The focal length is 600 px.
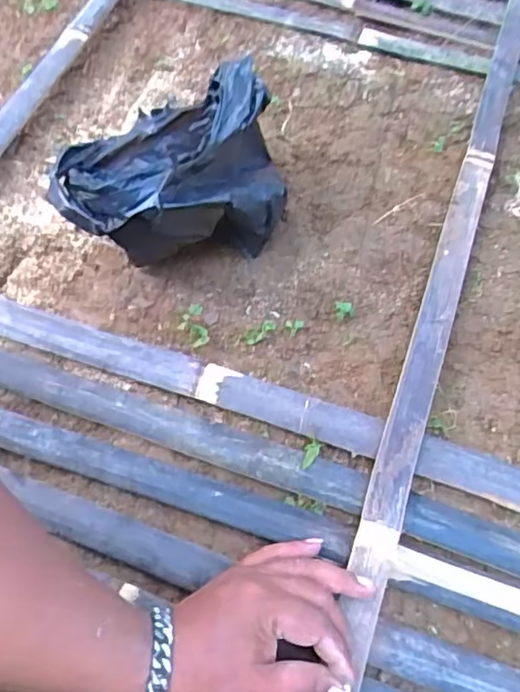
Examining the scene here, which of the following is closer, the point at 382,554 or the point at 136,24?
the point at 382,554

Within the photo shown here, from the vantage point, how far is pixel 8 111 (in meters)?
0.64

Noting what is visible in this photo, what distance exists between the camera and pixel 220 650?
1.116 feet

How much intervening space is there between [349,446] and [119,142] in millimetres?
341

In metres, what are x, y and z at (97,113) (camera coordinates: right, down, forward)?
(-0.181, -0.258, 0.668)

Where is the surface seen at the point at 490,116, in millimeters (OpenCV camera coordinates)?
(239, -238, 618)

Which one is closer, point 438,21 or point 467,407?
point 467,407

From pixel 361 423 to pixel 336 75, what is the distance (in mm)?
421

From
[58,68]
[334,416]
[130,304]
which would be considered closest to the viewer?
[334,416]

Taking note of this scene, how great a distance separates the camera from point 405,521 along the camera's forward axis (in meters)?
0.45

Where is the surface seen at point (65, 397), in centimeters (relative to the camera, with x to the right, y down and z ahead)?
(-16.2, 4.3, 49.8)

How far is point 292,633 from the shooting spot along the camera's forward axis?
0.35m

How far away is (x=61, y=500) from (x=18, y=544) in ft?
0.55

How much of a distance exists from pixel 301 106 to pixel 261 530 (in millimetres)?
466

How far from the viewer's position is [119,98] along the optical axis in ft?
2.22

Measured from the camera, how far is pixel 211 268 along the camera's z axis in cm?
57.2

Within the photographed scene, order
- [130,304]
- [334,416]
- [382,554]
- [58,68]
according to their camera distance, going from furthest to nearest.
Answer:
[58,68] → [130,304] → [334,416] → [382,554]

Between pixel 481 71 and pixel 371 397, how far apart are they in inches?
16.49

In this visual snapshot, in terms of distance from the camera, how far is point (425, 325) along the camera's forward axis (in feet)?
1.68

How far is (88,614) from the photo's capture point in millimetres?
319

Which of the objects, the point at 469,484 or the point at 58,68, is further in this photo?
the point at 58,68

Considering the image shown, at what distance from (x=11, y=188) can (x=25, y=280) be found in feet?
0.39

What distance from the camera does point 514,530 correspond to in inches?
17.55
